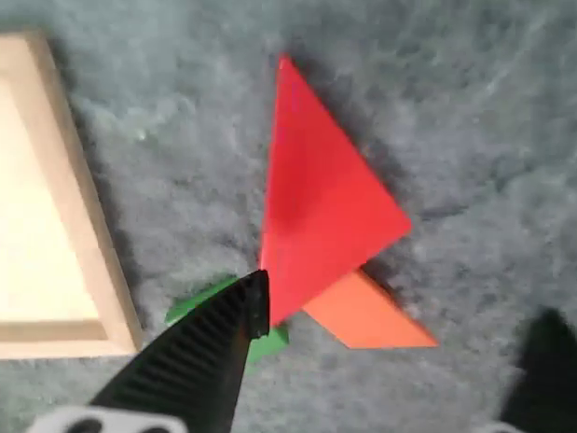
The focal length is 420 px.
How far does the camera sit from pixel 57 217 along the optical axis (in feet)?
0.484

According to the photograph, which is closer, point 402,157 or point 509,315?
point 402,157

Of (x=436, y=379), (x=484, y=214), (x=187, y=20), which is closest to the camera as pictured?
(x=187, y=20)

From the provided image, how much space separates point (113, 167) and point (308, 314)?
90 mm

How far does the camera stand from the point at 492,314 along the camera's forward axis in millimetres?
163

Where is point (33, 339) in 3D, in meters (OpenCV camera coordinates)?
(-0.102, 0.049, 0.171)

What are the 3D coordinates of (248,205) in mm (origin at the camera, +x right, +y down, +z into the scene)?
(-14, -4, 144)

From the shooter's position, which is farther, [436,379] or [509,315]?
[436,379]

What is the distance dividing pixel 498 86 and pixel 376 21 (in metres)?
0.040

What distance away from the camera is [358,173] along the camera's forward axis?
12.9cm

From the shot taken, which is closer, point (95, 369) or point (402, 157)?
point (402, 157)

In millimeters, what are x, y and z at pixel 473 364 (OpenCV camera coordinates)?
(80, 64, 179)

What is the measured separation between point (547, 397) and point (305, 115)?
8.8 centimetres

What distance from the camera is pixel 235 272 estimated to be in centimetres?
15.9

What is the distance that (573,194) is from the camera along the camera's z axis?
0.438 ft

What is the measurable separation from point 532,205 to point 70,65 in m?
0.149

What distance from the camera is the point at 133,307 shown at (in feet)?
0.542

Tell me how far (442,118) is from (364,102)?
24 millimetres

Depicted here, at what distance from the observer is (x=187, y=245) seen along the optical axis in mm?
153

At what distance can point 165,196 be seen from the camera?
143 mm

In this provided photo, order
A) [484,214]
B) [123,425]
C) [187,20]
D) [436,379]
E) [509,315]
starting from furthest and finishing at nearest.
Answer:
[436,379] > [509,315] > [484,214] > [187,20] > [123,425]

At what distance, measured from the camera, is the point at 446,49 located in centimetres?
11.4

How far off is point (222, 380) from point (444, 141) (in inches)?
3.65
